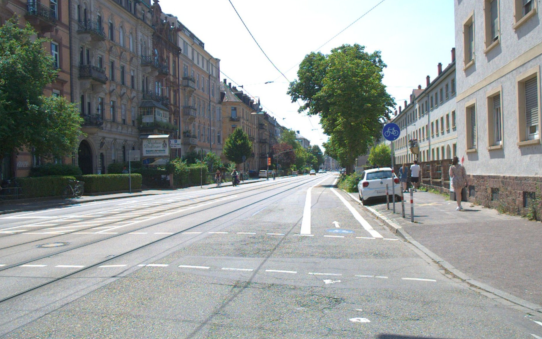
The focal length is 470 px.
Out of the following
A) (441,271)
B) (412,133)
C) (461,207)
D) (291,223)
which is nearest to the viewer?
(441,271)

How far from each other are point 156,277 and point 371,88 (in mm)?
32744

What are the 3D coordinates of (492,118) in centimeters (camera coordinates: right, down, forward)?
(722, -157, 1526)

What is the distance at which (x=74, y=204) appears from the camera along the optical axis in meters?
24.6

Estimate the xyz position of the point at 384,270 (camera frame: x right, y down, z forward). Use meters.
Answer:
(1.76, 1.51, 7.33)

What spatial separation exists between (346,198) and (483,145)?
9.01 m

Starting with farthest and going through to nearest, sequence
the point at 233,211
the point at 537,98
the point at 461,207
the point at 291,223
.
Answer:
the point at 233,211 > the point at 461,207 > the point at 291,223 > the point at 537,98

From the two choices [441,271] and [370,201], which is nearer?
[441,271]

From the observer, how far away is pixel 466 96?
59.2 feet

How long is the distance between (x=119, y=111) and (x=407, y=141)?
48.4 meters

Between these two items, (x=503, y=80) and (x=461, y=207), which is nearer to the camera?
(x=503, y=80)

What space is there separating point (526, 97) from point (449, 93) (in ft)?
126

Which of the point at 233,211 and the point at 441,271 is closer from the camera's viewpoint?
the point at 441,271

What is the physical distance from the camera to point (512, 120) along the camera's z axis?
523 inches

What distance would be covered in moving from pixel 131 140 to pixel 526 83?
41611 millimetres

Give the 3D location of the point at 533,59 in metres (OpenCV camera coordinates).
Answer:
(6.54, -2.60, 11.67)

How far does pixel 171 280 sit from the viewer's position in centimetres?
679

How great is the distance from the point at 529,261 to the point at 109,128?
41220mm

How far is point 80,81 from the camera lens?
3865 centimetres

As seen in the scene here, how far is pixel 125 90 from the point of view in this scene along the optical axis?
1862 inches

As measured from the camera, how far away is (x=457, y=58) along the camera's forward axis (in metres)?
19.1

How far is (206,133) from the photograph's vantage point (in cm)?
7576

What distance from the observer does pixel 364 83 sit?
3708 cm
